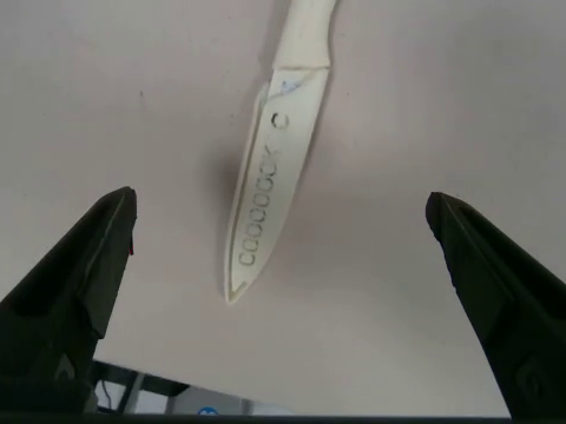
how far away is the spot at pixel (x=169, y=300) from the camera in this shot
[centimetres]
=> 17.9 cm.
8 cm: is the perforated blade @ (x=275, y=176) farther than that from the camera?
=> Yes.
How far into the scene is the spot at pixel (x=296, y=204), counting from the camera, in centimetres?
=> 17.3 cm.
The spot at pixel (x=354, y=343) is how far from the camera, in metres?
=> 0.188 m.
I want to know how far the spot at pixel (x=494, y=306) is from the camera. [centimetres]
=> 9.3 cm.
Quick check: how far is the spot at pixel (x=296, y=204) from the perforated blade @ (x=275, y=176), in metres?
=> 0.016 m.
